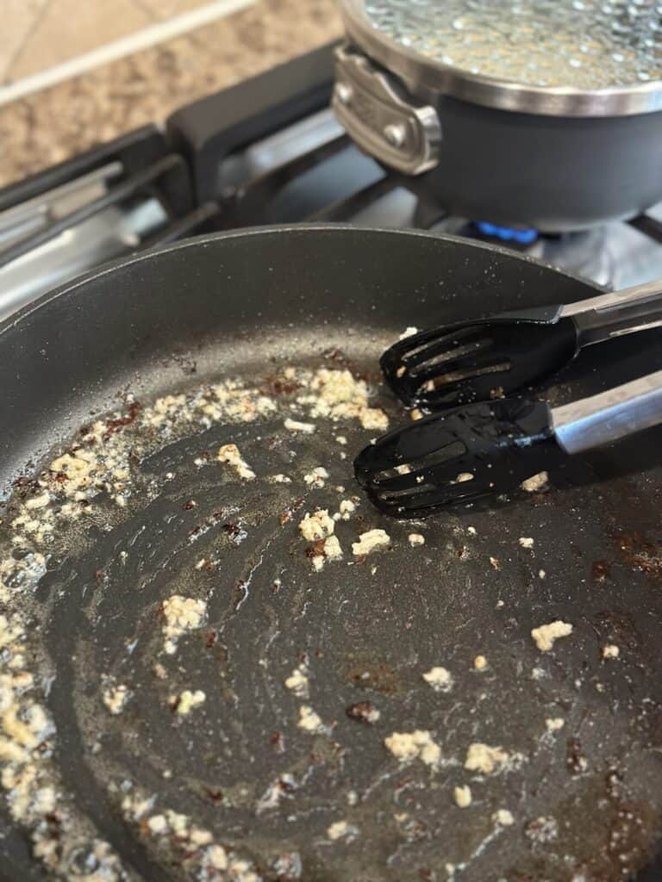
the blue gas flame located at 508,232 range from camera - 74.5 cm.
